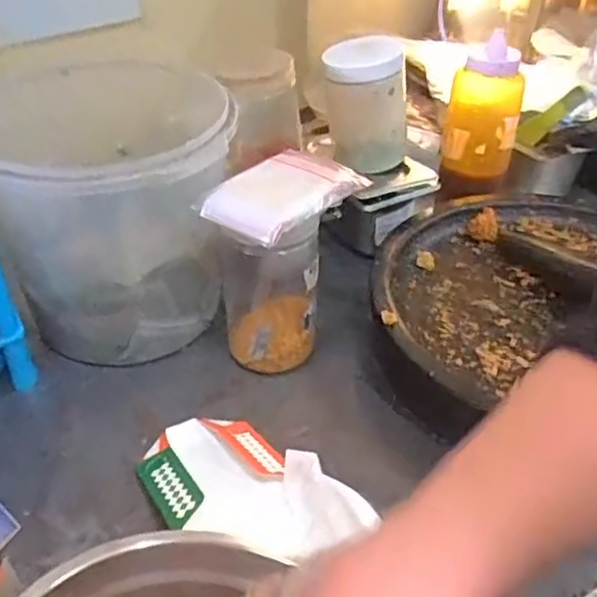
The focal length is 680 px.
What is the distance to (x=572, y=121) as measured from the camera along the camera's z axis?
2.736 feet

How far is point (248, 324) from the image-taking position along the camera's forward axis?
709mm

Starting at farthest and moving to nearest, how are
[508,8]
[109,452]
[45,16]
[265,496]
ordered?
[508,8]
[45,16]
[109,452]
[265,496]

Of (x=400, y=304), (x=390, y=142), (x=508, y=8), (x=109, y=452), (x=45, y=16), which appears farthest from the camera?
(x=508, y=8)

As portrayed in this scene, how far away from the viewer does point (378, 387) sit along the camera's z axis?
66.8cm

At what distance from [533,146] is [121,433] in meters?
0.61

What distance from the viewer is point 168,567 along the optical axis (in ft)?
1.17

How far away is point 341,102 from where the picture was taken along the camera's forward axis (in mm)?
769

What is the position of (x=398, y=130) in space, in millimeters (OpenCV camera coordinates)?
(115, -192, 777)

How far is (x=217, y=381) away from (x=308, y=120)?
20.38 inches

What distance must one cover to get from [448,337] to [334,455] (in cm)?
16.0

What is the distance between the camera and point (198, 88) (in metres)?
0.73

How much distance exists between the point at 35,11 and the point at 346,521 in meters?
0.79

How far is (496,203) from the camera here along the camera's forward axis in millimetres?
799

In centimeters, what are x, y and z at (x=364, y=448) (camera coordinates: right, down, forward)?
(5.8, 13.2, 59.8)

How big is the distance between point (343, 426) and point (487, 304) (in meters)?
0.21

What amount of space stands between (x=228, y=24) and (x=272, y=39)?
0.09m

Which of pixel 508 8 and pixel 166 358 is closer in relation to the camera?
pixel 166 358

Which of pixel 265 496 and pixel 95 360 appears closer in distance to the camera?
pixel 265 496

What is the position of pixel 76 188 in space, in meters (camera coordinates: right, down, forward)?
(-0.176, -0.088, 0.531)

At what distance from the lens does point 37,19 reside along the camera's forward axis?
2.941ft

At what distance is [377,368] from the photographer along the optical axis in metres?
0.70

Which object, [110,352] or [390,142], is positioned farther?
[390,142]
